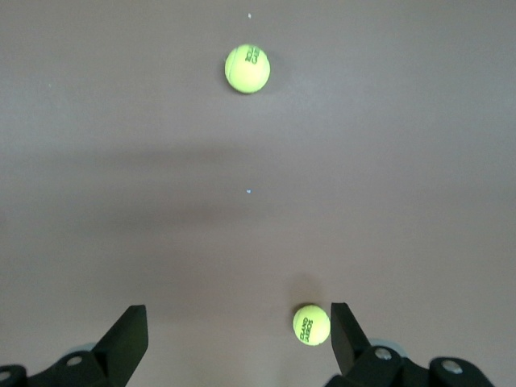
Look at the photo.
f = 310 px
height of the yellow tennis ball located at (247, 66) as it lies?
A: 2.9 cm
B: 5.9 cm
B

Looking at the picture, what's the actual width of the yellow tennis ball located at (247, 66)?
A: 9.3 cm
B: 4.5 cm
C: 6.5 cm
C

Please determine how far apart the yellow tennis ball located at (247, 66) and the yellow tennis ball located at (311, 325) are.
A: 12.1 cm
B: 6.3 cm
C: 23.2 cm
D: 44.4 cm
D

